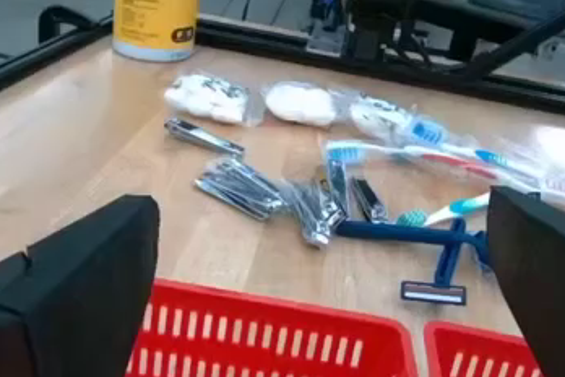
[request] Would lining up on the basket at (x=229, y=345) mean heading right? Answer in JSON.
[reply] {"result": false}
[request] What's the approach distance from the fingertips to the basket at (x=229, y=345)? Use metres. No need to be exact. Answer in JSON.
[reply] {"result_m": 0.10}
